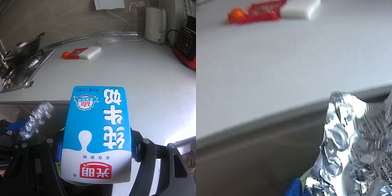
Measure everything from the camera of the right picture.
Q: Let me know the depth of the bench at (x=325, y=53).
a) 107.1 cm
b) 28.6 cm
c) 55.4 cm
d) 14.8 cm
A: b) 28.6 cm
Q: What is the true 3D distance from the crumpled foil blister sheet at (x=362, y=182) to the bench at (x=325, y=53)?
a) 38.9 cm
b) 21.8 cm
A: b) 21.8 cm
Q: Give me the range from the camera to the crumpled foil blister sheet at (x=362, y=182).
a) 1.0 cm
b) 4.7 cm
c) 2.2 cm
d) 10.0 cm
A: d) 10.0 cm
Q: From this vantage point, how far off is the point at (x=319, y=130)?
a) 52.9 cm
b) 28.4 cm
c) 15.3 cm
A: b) 28.4 cm
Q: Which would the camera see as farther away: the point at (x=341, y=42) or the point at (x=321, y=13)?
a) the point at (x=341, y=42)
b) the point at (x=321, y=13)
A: b) the point at (x=321, y=13)
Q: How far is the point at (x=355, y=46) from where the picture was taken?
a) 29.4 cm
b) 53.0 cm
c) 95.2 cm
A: a) 29.4 cm
